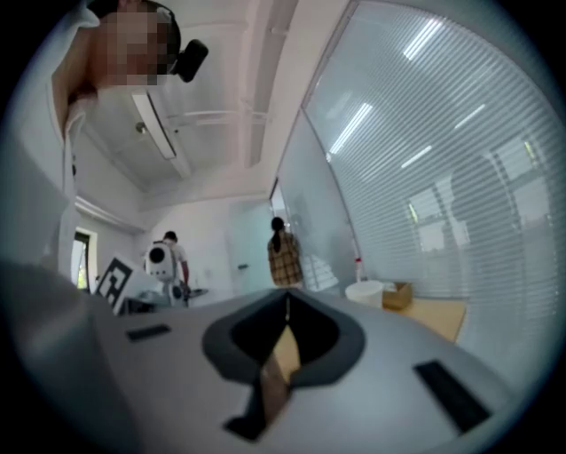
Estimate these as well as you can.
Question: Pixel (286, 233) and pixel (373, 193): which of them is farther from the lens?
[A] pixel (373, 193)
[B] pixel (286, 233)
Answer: [B] pixel (286, 233)

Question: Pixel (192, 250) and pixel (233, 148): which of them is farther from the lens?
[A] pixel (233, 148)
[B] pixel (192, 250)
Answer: [A] pixel (233, 148)

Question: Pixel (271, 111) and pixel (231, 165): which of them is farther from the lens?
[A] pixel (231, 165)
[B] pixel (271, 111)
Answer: [A] pixel (231, 165)

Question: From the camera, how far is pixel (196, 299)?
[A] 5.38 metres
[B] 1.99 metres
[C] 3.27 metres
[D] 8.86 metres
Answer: [B] 1.99 metres

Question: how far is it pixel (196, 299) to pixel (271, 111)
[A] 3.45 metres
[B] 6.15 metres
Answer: [A] 3.45 metres

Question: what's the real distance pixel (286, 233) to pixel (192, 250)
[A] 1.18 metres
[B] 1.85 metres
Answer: [B] 1.85 metres

